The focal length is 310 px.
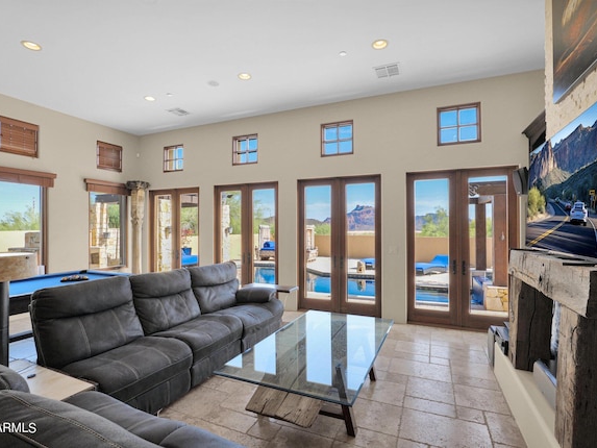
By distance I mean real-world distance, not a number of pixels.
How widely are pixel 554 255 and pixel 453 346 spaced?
2.23 meters

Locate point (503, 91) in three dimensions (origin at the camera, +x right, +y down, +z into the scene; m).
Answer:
(2.78, -1.80, 4.19)

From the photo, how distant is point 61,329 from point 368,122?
179 inches

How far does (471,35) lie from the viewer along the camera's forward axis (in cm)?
332

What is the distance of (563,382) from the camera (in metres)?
1.56

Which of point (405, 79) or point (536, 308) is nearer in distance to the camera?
point (536, 308)

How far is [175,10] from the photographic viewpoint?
2.91 meters

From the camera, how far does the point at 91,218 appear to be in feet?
19.3

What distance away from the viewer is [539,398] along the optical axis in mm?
2033

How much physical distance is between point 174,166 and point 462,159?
17.7 ft

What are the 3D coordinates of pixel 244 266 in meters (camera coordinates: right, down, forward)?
(-1.02, 0.79, 5.78)

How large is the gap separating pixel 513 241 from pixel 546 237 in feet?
7.53

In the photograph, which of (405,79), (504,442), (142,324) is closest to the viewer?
(504,442)

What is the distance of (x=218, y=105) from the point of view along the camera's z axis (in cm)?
519

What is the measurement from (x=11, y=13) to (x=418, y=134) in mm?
4872

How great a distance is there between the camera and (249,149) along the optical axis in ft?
19.0

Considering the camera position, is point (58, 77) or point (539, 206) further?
point (58, 77)

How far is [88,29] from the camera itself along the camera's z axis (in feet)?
10.3

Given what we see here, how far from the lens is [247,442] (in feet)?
6.78

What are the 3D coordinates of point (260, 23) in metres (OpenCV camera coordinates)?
(-0.38, -2.03, 3.11)

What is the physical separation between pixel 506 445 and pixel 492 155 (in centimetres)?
350

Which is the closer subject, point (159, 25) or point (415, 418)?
point (415, 418)

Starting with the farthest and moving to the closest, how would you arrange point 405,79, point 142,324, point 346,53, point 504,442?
point 405,79 > point 346,53 > point 142,324 > point 504,442
